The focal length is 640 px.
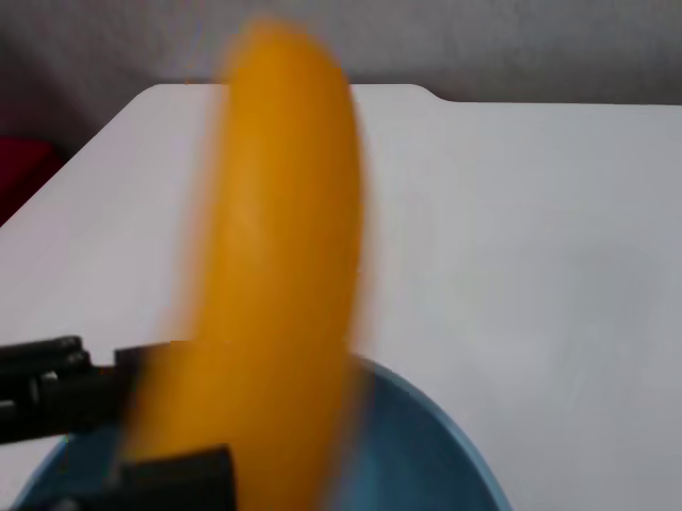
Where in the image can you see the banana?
(272, 267)

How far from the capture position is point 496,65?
0.508 m

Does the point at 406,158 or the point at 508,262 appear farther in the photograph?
the point at 406,158

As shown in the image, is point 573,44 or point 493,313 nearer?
point 493,313

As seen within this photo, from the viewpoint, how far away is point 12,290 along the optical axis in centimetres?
50.8

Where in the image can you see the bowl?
(426,459)

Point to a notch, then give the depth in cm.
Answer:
(438, 93), 55.9 cm

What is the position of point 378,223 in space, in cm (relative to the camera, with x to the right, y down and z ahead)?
(2.1, -2.4, 44.9)

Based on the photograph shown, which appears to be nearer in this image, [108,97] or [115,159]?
[115,159]

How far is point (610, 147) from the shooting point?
0.422m

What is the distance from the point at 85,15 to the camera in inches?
26.96

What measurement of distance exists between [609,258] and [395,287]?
0.124 meters

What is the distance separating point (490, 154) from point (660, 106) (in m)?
0.114

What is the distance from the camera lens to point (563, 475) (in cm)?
29.6

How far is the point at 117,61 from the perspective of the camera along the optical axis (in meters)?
0.725

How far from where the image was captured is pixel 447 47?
517 millimetres

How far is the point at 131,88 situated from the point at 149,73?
45 mm

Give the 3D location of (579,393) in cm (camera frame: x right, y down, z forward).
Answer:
(11.3, 6.7, 31.7)

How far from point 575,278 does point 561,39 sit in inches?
7.81

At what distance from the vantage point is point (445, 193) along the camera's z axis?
447mm
